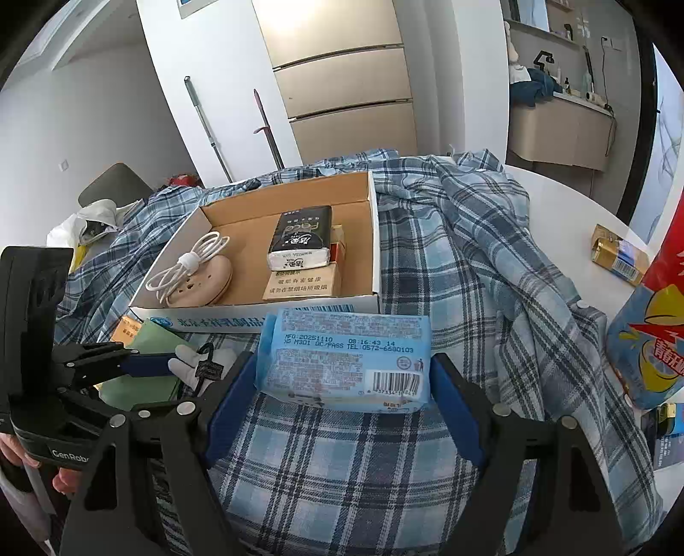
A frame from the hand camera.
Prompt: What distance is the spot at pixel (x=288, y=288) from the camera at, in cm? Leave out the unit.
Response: 19.7

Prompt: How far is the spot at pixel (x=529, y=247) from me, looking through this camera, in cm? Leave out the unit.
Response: 16.1

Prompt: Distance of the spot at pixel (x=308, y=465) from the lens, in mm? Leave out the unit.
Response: 129

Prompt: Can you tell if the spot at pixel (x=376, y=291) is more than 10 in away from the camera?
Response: no

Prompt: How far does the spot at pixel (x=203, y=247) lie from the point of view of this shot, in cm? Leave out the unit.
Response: 27.1

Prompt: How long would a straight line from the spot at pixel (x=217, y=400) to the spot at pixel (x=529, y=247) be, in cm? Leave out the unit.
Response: 21.5

